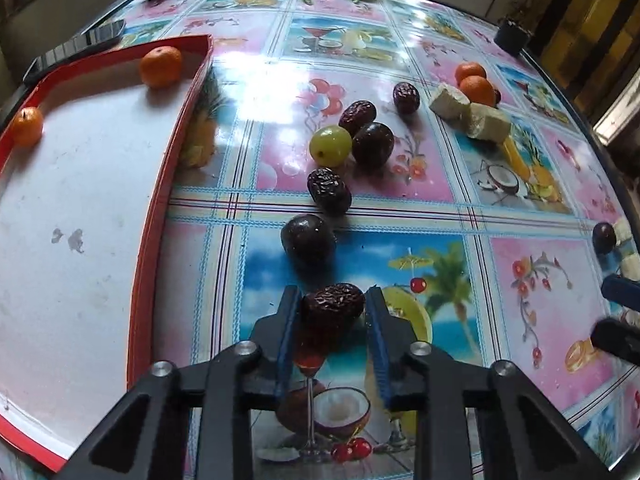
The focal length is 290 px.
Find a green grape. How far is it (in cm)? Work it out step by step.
Position in the image: (331, 145)
Opposite edges: (312, 158), (350, 135)
Apparent span = √((350 − 312)² + (158 − 135)²) = 44 px
Actual span ≈ 2.5 cm
Distance = focal length × actual span ÷ apparent span = 290 × 2.5 ÷ 44 = 16.5 cm
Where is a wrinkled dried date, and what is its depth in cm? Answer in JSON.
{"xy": [334, 306], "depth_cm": 11.4}
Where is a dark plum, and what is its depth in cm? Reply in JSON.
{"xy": [309, 239], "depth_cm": 12.3}
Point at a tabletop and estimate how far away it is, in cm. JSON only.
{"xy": [498, 278], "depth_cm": 15.0}
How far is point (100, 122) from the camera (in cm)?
15.6
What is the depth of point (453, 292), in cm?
14.2
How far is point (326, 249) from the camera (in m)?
0.126
